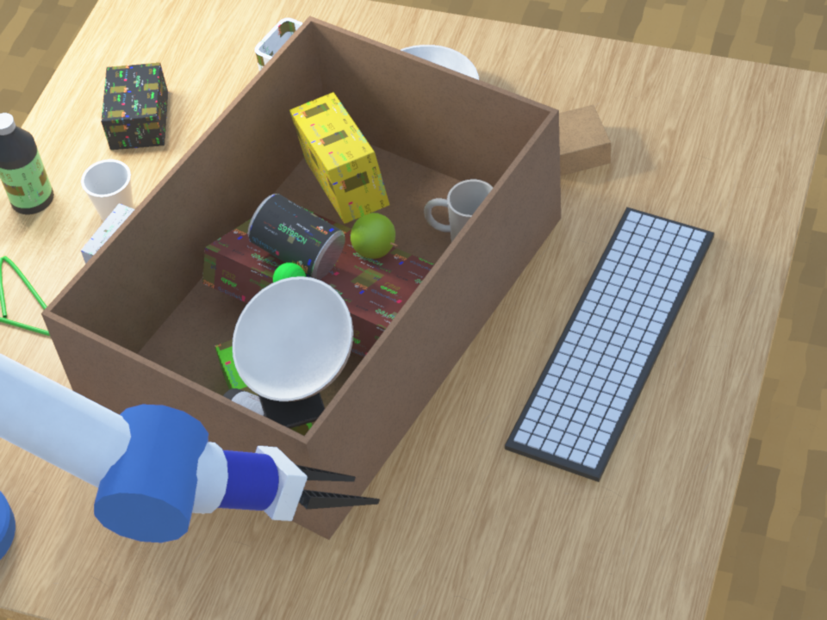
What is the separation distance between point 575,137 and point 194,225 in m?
0.562

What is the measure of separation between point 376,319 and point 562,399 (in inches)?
10.35

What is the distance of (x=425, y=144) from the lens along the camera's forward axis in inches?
98.31

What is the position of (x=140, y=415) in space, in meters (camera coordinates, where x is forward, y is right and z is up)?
(1.822, -0.287, -0.111)

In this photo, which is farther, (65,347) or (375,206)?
(375,206)

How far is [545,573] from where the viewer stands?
211.8cm

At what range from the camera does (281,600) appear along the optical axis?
6.969ft

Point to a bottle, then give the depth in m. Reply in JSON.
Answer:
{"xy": [22, 170], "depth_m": 2.477}

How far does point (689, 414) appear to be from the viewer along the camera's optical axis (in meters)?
2.242

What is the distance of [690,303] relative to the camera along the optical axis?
2.351 m

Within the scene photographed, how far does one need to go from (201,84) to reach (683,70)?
29.18 inches

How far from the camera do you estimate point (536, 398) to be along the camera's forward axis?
2.256 m

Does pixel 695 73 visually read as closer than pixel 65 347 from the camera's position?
No

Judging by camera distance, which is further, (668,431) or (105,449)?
(668,431)

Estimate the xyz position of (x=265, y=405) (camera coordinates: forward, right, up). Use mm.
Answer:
(2132, -182, -117)

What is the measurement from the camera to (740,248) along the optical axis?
2402 millimetres

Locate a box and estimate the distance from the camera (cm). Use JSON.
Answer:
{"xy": [582, 140], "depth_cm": 248.8}

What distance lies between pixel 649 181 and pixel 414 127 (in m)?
0.346

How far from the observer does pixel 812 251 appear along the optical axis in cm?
327.6
